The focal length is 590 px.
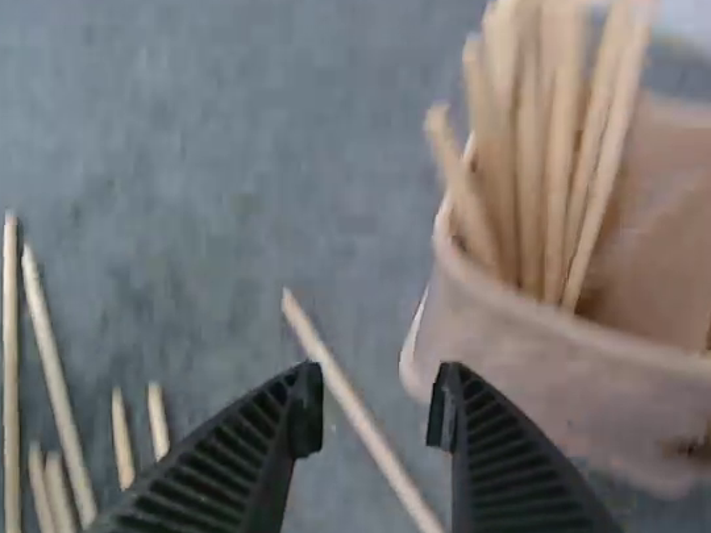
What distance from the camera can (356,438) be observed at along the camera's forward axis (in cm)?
27.6

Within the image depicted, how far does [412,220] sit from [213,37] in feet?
0.565

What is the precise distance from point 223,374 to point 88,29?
237 millimetres

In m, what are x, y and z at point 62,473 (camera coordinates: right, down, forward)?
(-0.132, 0.093, 0.270)

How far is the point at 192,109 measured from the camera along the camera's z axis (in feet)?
1.144

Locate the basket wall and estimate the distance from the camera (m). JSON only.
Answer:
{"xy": [556, 355], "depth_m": 0.161}

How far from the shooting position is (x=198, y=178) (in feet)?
1.085

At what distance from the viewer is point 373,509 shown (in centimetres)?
26.5

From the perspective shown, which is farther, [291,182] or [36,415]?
[291,182]

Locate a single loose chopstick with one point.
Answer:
(331,369)

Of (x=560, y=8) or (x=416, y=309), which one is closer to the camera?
(x=560, y=8)

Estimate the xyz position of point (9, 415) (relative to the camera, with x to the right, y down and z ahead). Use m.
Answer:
(-0.159, 0.069, 0.278)

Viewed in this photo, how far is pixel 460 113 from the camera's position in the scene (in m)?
0.349

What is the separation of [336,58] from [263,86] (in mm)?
48

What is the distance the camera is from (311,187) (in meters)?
0.329

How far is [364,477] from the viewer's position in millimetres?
270

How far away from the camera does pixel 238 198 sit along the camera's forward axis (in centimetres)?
32.6

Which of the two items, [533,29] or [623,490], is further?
[623,490]

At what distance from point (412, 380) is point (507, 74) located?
0.166m
